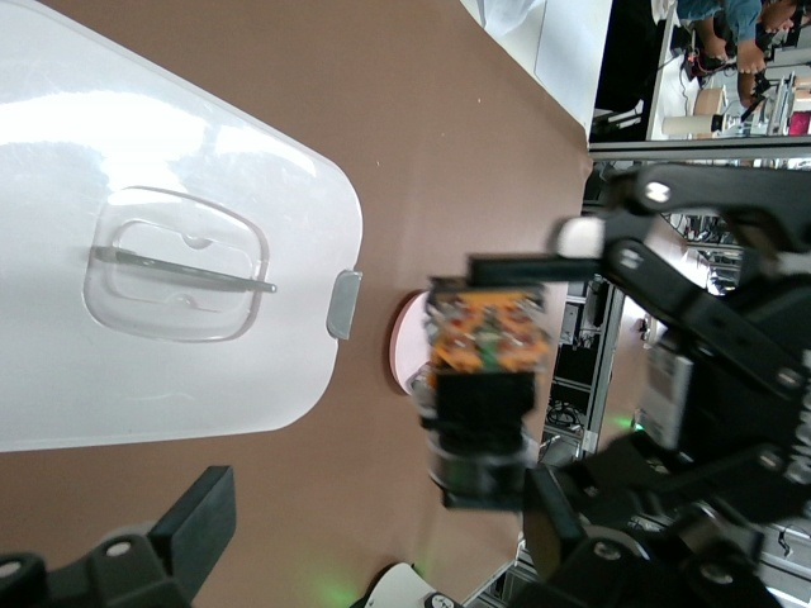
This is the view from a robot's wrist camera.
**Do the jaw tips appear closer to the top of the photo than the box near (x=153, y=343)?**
No.

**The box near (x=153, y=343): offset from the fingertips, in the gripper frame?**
Left by 15.9 cm, up by 2.5 cm, forward by 16.1 cm.

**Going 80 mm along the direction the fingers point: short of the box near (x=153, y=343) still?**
Yes.

